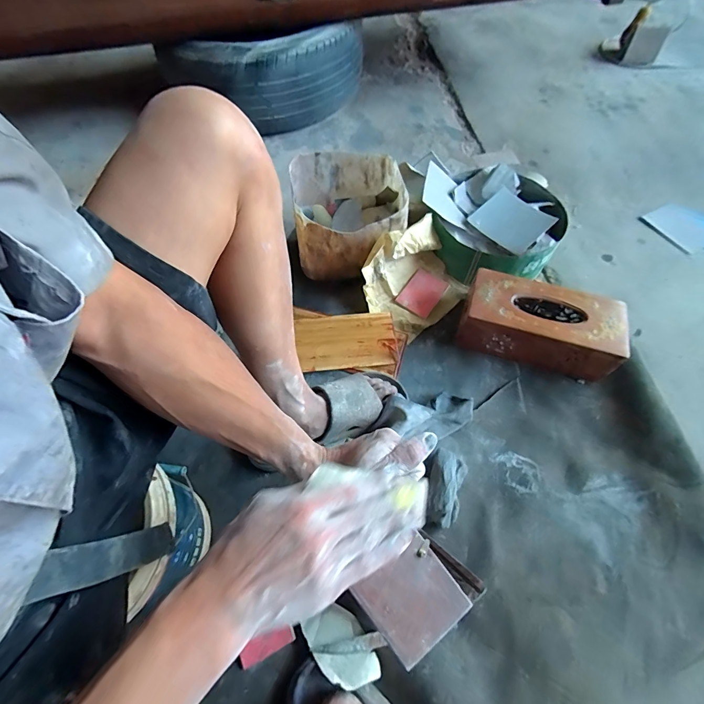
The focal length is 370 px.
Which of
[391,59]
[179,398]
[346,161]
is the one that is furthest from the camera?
[391,59]

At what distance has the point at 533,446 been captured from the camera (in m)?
0.621

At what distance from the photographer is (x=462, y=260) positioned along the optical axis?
740 mm

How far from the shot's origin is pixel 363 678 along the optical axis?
45.7 cm

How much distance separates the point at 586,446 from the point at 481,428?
0.554 ft

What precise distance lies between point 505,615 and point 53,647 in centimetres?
50.4

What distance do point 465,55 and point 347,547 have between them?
65.45 inches

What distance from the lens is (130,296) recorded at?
0.295 meters

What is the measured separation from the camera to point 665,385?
0.673 metres

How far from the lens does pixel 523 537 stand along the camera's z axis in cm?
54.9

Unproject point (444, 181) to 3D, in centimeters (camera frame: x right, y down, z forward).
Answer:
(20.1, -36.9, 80.9)

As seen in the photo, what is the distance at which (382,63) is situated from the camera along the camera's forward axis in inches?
51.04

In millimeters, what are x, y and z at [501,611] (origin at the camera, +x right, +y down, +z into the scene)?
(203, 352, 507)

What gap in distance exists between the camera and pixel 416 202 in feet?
2.783

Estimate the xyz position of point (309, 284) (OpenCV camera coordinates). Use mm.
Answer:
(-90, -143, 788)

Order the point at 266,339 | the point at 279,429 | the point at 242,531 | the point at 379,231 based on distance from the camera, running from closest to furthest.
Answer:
the point at 242,531 → the point at 279,429 → the point at 266,339 → the point at 379,231

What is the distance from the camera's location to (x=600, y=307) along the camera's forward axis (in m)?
0.642

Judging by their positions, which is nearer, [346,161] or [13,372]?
[13,372]

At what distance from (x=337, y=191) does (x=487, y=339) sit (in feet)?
1.479

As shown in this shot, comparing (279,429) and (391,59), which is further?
(391,59)

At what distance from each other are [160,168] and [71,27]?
117.6cm

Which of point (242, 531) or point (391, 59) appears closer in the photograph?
point (242, 531)

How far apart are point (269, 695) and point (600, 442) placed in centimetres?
61.7
